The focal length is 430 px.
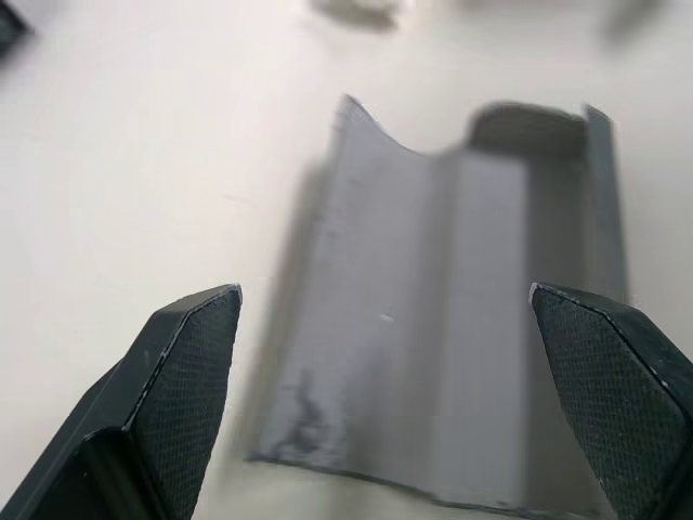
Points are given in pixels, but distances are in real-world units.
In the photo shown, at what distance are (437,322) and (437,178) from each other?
0.229 feet

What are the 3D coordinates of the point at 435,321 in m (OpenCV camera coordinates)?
(0.034, 0.023, 0.167)

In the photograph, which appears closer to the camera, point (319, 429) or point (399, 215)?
point (319, 429)

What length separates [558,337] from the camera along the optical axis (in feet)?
0.297

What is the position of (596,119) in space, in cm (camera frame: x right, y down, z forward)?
(11.0, -6.4, 18.7)

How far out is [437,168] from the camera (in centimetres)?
19.9

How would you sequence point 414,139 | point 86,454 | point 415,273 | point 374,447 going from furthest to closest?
point 414,139, point 415,273, point 374,447, point 86,454

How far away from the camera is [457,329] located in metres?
0.164

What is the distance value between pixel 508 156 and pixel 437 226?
4.7cm

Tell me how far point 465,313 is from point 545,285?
0.070m

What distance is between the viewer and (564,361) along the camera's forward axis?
87mm

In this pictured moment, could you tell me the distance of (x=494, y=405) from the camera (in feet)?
0.485

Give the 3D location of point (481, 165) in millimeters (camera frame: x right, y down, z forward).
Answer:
(61, -45, 194)

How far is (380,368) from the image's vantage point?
0.160 m

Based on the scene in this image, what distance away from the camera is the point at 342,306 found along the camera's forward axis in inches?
6.76

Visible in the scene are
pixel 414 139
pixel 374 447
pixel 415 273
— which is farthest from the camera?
pixel 414 139

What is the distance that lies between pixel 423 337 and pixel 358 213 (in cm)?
6.2

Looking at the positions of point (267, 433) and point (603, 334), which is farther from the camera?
point (267, 433)

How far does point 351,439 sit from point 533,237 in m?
0.106

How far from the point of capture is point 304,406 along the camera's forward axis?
0.510ft

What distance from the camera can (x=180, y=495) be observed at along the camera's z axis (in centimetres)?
6.7

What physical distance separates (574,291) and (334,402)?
3.78 inches

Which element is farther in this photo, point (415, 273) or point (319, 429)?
point (415, 273)
